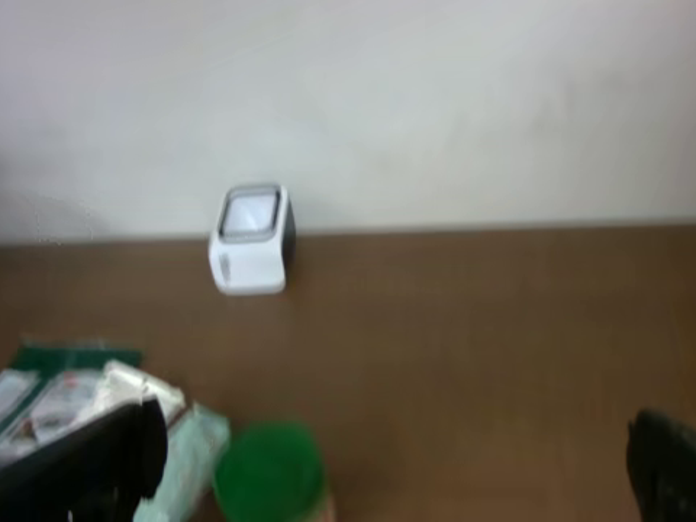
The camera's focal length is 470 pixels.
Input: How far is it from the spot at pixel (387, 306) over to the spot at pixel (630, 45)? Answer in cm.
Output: 39.4 cm
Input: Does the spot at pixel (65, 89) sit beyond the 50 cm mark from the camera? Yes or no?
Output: Yes
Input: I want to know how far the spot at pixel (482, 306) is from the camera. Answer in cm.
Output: 50.8 cm
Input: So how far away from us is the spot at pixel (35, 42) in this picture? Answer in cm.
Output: 61.0 cm
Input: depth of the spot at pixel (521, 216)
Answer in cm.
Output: 63.0 cm
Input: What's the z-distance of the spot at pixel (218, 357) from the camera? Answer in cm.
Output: 50.5 cm
